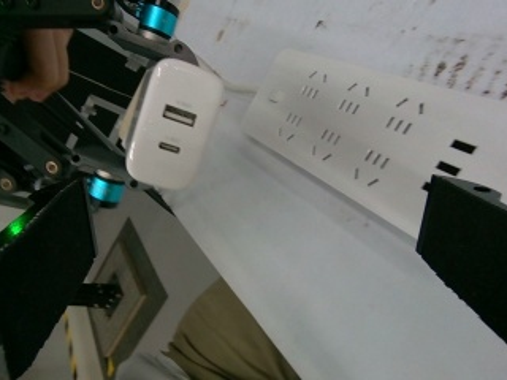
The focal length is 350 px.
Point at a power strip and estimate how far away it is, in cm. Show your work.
Position in the image: (376, 130)
Opposite edges: (380, 215), (413, 81)
Size in the image = sqrt((413 - 380)^2 + (215 - 81)^2) = 138 px
Real size ≈ 9.0 cm
Distance from the camera = focal length * real size / size in the image = 350 * 9.0 / 138 = 22.8 cm
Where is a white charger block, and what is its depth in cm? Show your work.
Position in the image: (181, 91)
Opposite edges: (150, 184), (190, 66)
Size in the image = sqrt((190 - 150)^2 + (184 - 66)^2) = 125 px
Real size ≈ 4.7 cm
Distance from the camera = focal length * real size / size in the image = 350 * 4.7 / 125 = 13.2 cm
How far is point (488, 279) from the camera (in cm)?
7.6
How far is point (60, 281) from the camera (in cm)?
8.0
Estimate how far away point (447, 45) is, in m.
0.240
